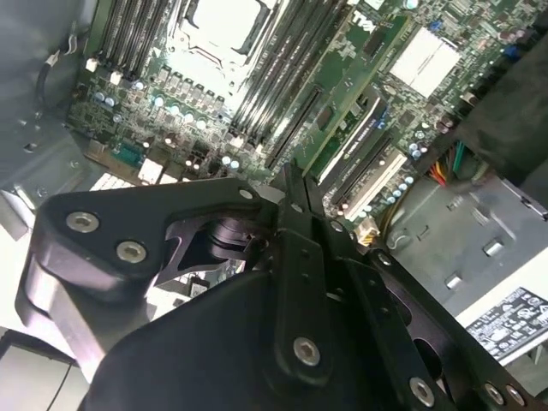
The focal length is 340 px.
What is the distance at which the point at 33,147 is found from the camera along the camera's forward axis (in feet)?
0.780

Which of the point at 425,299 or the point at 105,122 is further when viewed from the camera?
the point at 105,122

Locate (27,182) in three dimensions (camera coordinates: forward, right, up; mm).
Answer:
(218, -159, 13)

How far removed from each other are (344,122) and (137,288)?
22.3 centimetres

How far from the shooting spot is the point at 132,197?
0.089 metres

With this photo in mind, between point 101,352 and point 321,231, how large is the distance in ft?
0.273

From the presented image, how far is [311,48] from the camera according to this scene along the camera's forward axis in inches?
11.02

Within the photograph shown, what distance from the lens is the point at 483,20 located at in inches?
10.65

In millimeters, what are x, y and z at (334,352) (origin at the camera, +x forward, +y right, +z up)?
(69, 13, -30)

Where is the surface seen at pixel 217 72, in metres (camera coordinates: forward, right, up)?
(0.291, -0.047, 0.112)

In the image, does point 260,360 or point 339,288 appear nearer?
point 260,360

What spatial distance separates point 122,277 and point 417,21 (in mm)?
298

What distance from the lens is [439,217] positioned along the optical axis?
30.2 cm

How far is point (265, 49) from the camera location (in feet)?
0.924

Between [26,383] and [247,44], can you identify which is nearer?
[247,44]

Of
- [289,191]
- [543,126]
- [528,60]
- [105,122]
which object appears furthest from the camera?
[105,122]

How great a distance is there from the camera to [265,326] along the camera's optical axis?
7.2 centimetres

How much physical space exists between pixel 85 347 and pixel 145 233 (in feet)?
0.087

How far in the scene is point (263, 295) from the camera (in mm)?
83

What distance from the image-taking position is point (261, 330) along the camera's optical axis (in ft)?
0.238

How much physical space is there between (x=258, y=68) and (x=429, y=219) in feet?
0.674

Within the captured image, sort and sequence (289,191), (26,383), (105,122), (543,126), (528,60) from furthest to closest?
(26,383)
(105,122)
(528,60)
(543,126)
(289,191)

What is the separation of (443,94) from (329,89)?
0.103m
